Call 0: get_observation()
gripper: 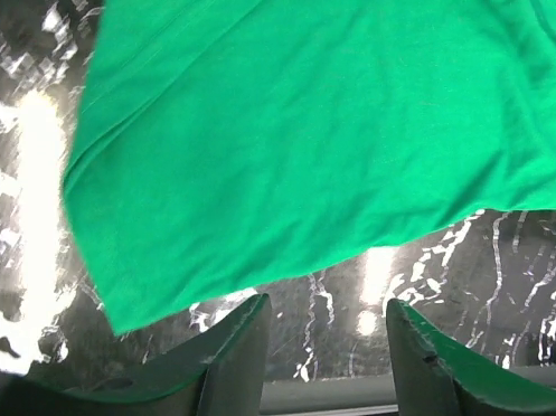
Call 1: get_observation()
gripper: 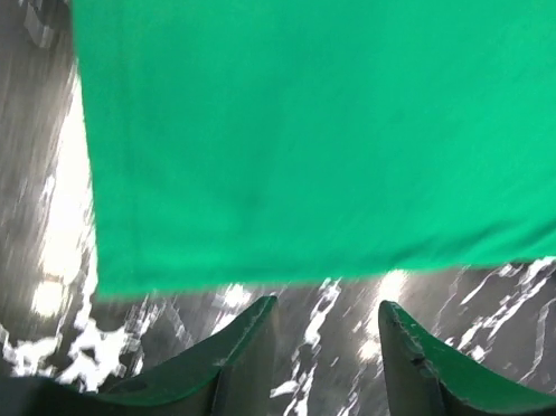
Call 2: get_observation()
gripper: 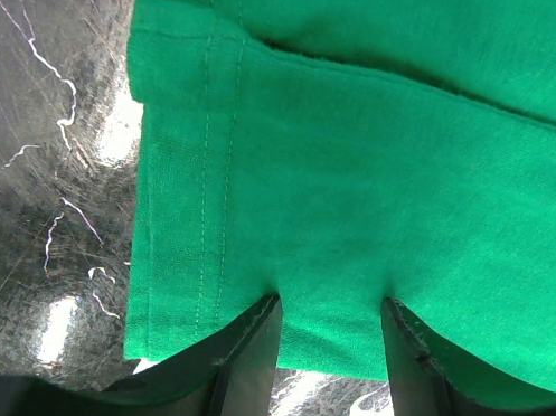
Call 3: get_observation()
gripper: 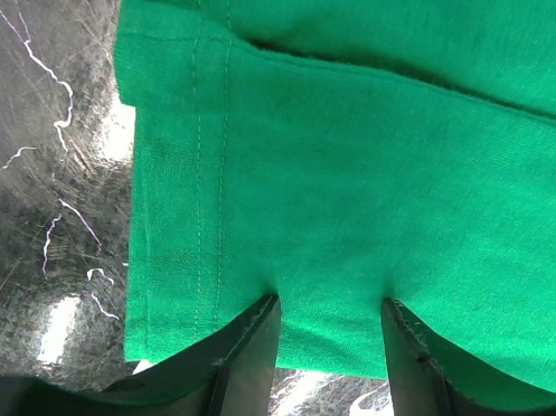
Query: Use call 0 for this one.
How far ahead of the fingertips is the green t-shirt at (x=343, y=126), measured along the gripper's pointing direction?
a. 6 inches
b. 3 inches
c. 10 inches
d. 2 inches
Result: a
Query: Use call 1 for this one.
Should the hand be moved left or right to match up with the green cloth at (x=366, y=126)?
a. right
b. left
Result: a
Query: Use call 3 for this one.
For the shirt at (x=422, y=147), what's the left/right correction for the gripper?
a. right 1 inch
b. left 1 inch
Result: a
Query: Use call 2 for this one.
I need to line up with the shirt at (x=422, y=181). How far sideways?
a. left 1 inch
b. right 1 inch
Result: b
